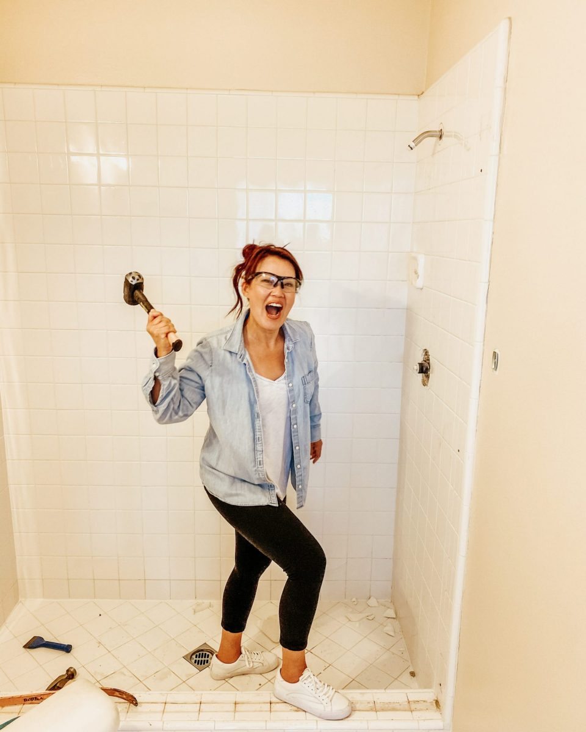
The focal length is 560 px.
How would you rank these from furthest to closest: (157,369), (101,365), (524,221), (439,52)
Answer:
(101,365), (439,52), (157,369), (524,221)

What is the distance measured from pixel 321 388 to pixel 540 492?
4.07 feet

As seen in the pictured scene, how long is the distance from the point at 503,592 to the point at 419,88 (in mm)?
1698

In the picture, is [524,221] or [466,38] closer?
[524,221]

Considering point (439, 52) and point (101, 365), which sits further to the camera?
point (101, 365)

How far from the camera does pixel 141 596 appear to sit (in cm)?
241

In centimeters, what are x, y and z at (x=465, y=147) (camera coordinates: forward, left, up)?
(152, -47, 59)

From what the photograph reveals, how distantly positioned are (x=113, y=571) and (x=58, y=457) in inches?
21.4

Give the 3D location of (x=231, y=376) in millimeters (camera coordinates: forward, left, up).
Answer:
(1652, 180, -30)

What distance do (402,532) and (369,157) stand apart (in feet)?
4.80

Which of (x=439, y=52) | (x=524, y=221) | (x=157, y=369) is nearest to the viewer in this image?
(x=524, y=221)

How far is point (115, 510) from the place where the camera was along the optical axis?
2342 mm

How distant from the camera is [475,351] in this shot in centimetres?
143

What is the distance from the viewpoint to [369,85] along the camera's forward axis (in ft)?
6.69

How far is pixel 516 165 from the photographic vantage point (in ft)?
4.03

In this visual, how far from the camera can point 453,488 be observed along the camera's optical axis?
160 cm

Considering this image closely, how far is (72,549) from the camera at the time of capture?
2.37 meters

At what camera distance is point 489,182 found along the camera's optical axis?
4.40 ft

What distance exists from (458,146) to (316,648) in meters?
1.81

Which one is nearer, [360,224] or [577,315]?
[577,315]

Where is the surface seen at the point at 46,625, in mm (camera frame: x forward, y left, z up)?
(2232, 980, -1030)

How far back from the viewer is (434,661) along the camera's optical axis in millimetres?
1765

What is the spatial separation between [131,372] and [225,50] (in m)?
1.23
